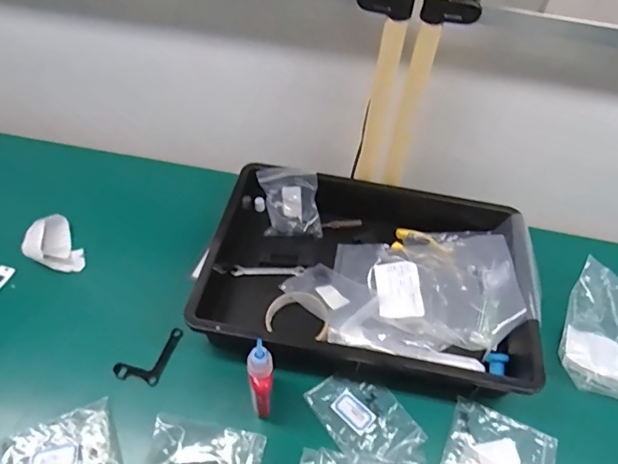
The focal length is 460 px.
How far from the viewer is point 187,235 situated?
31.70 inches

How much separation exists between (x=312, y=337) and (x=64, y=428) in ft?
1.02

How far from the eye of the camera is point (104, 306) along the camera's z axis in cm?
73.6

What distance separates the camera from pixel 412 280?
641 millimetres

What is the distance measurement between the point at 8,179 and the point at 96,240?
0.601 ft

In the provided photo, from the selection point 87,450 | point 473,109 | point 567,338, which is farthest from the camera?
point 473,109

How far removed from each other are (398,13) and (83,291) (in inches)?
23.55

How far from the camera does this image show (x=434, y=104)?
762 millimetres

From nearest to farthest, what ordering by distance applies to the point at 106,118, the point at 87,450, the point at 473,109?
the point at 87,450, the point at 473,109, the point at 106,118

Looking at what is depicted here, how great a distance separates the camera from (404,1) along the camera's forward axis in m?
0.52

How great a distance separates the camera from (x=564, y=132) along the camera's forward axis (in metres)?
0.75

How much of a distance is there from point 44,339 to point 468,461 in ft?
2.02

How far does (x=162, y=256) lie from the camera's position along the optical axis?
782 mm

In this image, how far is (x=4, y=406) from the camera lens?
0.69m

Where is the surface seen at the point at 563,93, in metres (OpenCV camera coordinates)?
(0.403, -0.218, 0.716)

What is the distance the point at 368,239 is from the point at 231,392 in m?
0.30

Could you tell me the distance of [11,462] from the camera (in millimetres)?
529

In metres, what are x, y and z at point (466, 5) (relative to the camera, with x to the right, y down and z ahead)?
(0.177, -0.253, 0.511)

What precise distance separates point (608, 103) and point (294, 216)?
51.7 cm

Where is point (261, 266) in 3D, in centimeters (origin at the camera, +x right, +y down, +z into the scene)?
(-7.1, 5.2, 69.7)

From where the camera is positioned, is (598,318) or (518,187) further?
(518,187)

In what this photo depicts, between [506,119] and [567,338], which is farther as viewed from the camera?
[506,119]

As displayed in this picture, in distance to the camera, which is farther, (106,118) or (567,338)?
(106,118)
